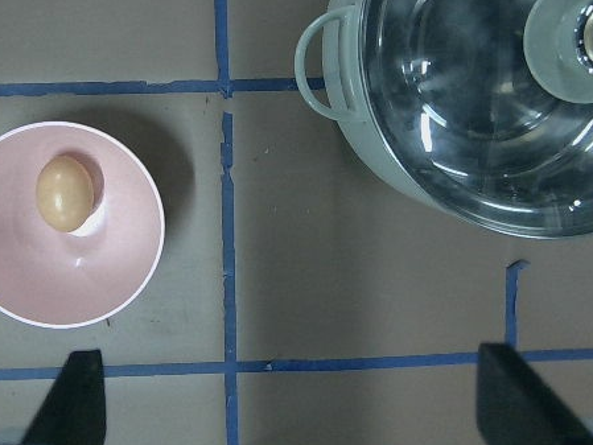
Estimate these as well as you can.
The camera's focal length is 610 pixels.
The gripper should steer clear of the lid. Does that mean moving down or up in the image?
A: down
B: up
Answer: A
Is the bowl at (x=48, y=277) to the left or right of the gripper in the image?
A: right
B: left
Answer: B
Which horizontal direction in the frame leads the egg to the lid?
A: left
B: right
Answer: B
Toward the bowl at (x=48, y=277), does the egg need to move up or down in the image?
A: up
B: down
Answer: B
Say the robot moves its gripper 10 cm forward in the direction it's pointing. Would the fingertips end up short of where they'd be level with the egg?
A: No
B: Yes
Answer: B
